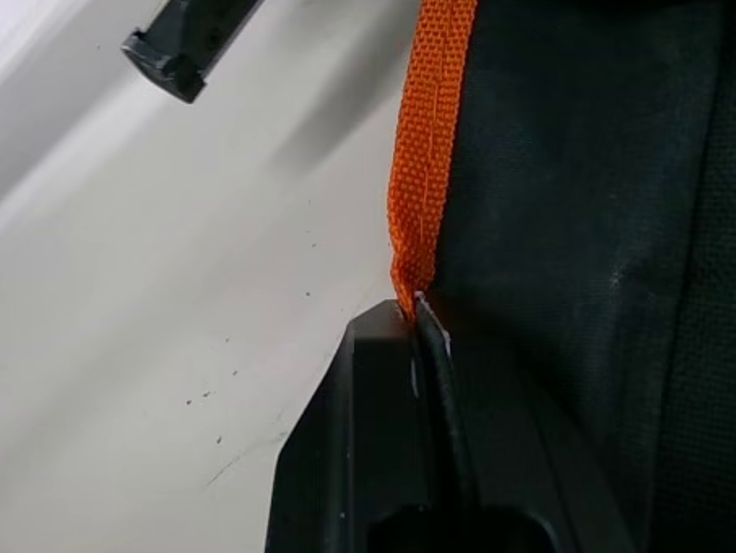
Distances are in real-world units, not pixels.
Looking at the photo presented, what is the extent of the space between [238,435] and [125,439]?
0.103 feet

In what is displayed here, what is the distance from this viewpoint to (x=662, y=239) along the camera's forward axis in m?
0.086

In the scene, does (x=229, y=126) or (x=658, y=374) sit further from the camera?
(x=229, y=126)

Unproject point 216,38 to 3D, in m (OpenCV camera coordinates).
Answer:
(-0.027, -0.043, 0.114)

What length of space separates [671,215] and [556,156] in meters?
0.019

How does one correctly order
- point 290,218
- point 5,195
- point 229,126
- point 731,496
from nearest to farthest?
point 731,496 < point 290,218 < point 229,126 < point 5,195

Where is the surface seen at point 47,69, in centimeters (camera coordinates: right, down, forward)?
(-11.5, -7.5, 22.6)

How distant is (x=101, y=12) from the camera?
0.723 ft

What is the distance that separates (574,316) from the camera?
90 millimetres

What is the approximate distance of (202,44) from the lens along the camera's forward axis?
0.366 ft

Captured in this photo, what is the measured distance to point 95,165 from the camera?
7.23 inches

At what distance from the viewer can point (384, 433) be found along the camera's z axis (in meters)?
0.064

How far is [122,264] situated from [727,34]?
13.3 centimetres

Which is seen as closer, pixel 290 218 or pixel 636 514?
pixel 636 514

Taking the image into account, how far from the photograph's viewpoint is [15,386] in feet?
0.533

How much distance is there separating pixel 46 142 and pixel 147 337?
0.338 feet

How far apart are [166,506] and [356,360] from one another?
6.8 cm

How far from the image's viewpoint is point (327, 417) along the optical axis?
0.069 m

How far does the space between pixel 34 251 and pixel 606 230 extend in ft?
0.526

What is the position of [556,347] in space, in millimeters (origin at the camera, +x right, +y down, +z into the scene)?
(26, 10, 89)

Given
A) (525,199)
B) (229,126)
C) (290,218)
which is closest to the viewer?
(525,199)

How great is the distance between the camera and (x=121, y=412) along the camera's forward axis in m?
0.137
